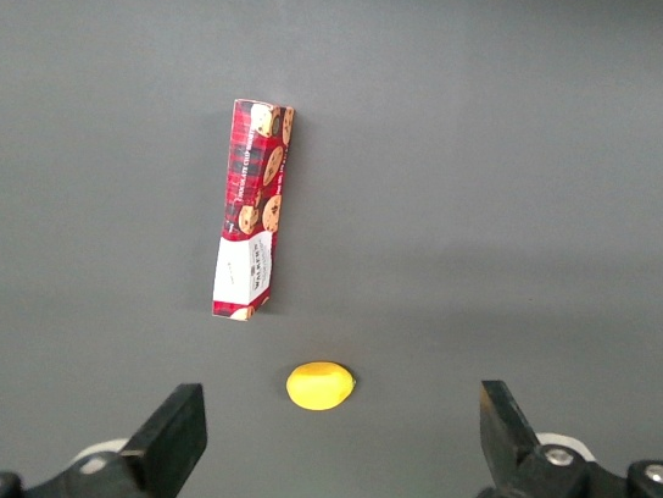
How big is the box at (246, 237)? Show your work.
Actual size ≈ 22.7 cm
Edges: (236, 319), (264, 102)
Size in pixels = √((264 − 236)² + (319 − 102)²) = 219 px
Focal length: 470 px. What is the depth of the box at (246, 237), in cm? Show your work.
Depth = focal length × actual size / size in pixels = 470 × 22.7 / 219 = 48.7 cm
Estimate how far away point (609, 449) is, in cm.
65.6
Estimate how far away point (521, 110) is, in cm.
53.9
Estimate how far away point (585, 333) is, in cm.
60.1
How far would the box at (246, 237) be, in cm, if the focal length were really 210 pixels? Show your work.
Depth = focal length × actual size / size in pixels = 210 × 22.7 / 219 = 21.8 cm
